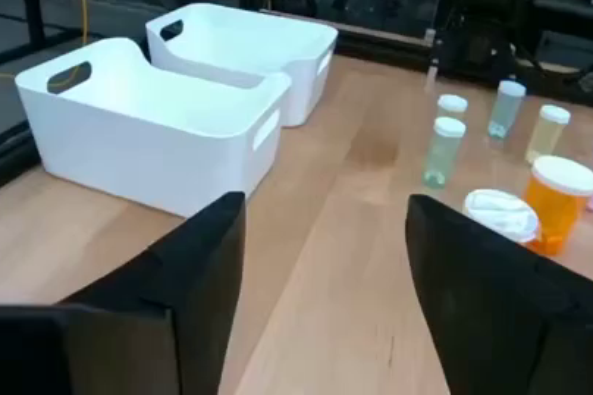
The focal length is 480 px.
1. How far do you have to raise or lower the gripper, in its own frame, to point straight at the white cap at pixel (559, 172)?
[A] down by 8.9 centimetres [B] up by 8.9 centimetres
A
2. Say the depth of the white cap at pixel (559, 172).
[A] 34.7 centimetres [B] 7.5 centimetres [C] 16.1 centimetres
A
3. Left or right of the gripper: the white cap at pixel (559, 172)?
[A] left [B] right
B
